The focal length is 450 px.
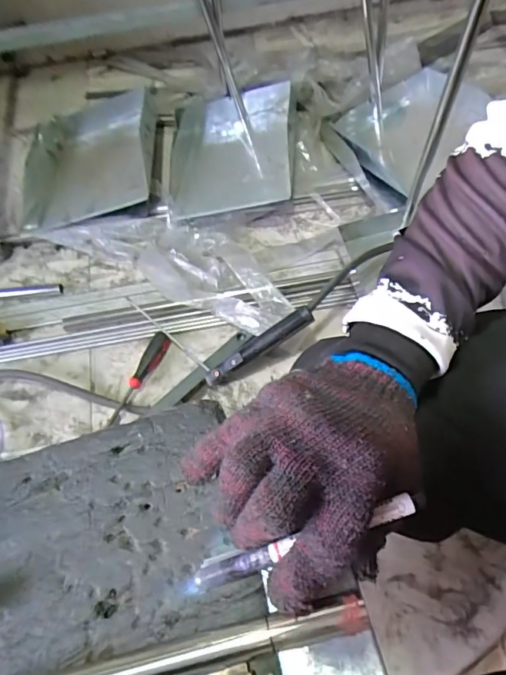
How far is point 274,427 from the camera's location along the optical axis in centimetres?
25.3

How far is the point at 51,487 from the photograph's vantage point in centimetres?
29.9

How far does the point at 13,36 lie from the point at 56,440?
0.83m

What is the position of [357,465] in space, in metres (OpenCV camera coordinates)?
(0.055, 0.067, 0.236)

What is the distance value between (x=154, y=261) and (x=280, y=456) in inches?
27.51

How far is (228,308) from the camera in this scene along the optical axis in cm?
80.3

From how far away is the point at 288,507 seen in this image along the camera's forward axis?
22.7 centimetres

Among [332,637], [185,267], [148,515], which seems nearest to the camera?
[332,637]

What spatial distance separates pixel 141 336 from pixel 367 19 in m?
0.91

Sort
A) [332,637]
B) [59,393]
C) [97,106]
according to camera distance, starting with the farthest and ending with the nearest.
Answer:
1. [97,106]
2. [59,393]
3. [332,637]

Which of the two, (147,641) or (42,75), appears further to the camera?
(42,75)

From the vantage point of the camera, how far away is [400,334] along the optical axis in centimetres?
29.8

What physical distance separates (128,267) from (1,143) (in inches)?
21.71

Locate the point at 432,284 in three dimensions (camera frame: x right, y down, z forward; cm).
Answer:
(12.1, -3.6, 30.5)

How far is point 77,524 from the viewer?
0.933ft

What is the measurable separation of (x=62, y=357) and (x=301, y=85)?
78.8 cm

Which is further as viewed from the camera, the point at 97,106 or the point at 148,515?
the point at 97,106

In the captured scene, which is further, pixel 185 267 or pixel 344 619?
pixel 185 267

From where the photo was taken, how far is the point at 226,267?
83.4cm

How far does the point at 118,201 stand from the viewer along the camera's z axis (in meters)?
0.88

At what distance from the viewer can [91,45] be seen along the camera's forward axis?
4.115ft

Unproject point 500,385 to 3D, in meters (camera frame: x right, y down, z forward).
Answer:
(0.180, 0.035, 0.329)

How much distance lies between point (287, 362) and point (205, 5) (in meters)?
0.76
